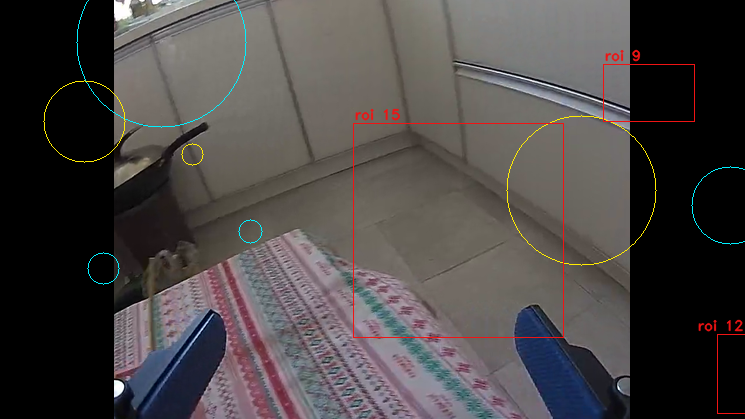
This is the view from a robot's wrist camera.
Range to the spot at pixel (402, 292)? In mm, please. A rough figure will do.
479
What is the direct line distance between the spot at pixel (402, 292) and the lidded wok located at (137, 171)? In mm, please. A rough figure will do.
786
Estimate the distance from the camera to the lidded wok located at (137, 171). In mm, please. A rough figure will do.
822
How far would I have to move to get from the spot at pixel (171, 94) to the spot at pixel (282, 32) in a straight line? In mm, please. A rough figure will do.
423
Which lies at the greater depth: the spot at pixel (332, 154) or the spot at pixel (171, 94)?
spot at pixel (332, 154)
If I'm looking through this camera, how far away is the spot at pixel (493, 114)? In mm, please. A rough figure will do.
867
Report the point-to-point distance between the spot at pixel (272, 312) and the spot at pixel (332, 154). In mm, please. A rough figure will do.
936
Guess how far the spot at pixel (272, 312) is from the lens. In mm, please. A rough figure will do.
478
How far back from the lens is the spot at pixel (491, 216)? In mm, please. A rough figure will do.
993
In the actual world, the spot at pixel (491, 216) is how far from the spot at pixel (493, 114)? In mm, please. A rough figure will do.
294
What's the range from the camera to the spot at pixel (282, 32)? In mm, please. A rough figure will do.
1068
